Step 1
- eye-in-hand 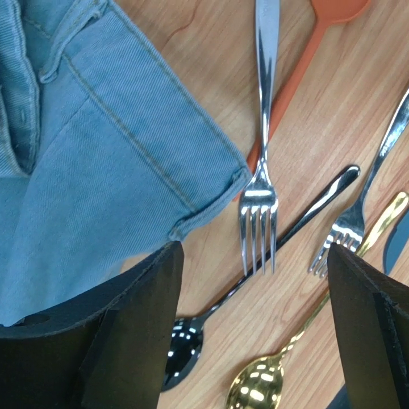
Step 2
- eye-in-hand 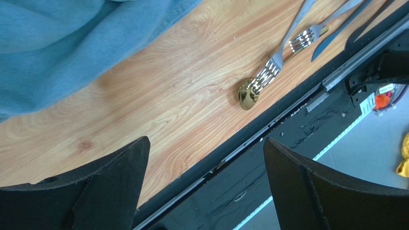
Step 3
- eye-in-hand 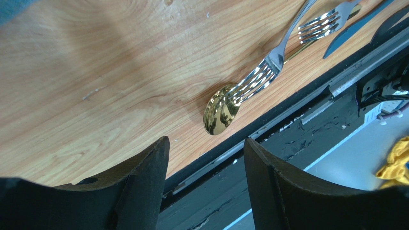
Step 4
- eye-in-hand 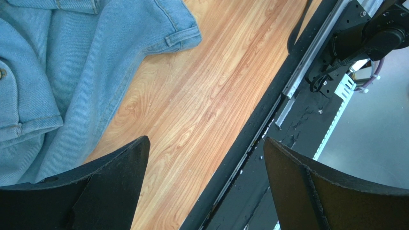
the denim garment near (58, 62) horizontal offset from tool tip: 18.2 centimeters to the left.
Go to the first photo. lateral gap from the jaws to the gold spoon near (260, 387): 0.3 centimeters to the right.
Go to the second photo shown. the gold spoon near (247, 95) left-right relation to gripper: Right.
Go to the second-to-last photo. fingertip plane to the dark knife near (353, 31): 14.3 centimeters.
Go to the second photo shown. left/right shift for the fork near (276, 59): 9.9 centimeters to the right.
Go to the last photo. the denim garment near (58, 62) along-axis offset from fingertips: 12.8 centimeters.
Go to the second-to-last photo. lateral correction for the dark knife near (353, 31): 16.4 centimeters to the right.
